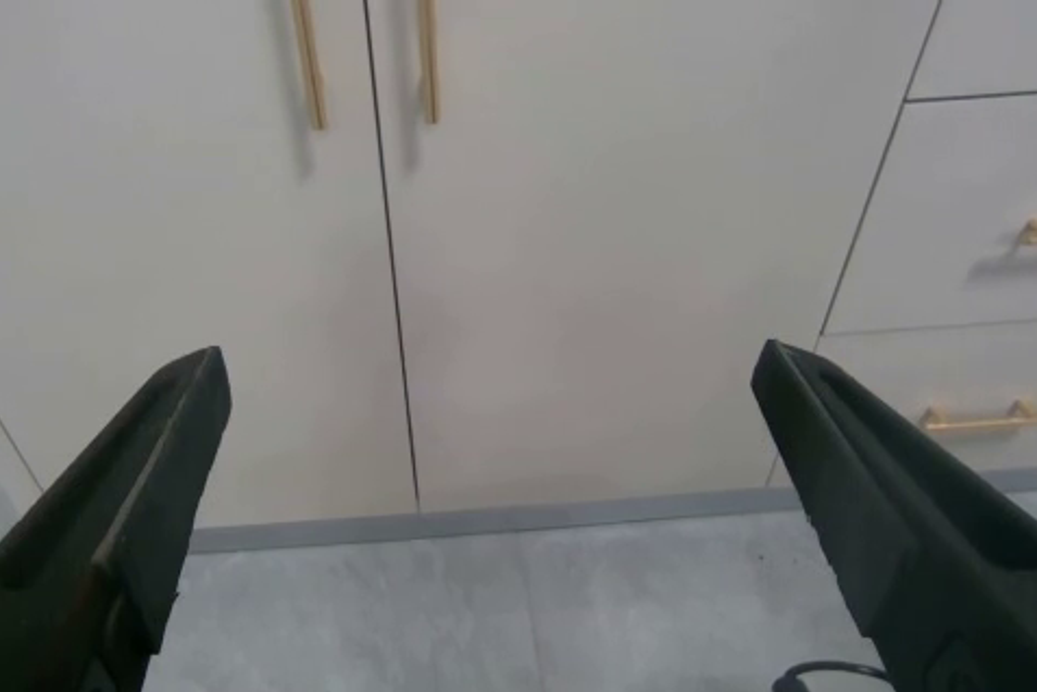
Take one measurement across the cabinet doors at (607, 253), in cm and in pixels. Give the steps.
Actual size ~ 40.5 cm
Endpoints: (398, 253), (842, 253)
Apparent size = 842 - 398 = 444 px
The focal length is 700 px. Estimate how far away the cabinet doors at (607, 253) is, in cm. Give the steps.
Depth = focal length * actual size / apparent size = 700 * 40.5 / 444 = 63.9 cm
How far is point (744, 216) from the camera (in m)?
0.604
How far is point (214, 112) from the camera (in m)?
0.507
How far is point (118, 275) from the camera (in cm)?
58.4
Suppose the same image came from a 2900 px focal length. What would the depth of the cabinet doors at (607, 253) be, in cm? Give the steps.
Depth = focal length * actual size / apparent size = 2900 * 40.5 / 444 = 264.5 cm
